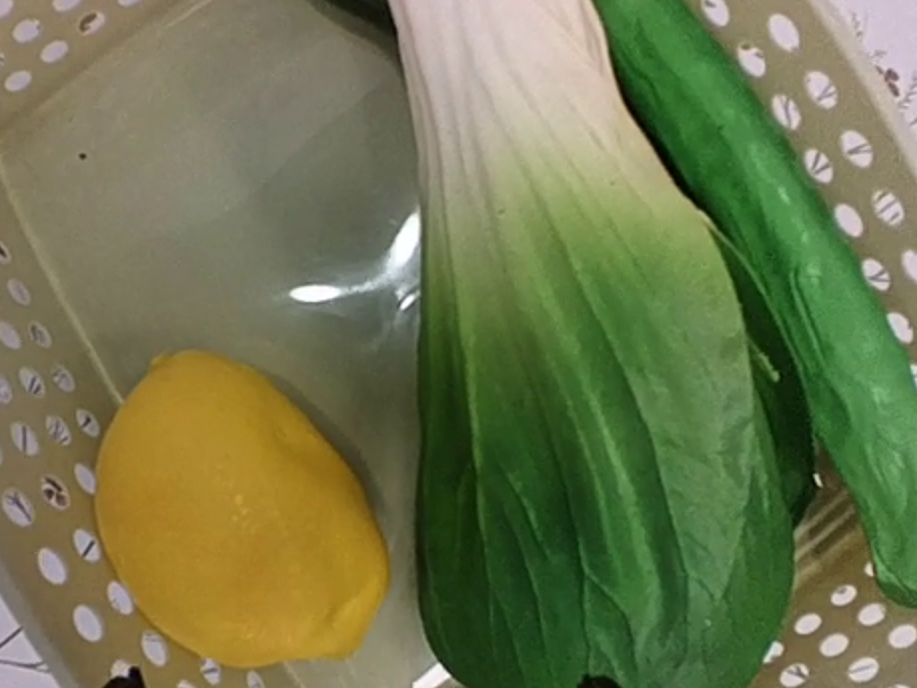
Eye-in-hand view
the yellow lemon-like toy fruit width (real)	3 inches
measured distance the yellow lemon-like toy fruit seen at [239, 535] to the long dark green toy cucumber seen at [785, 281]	5 inches
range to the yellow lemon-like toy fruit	6 inches
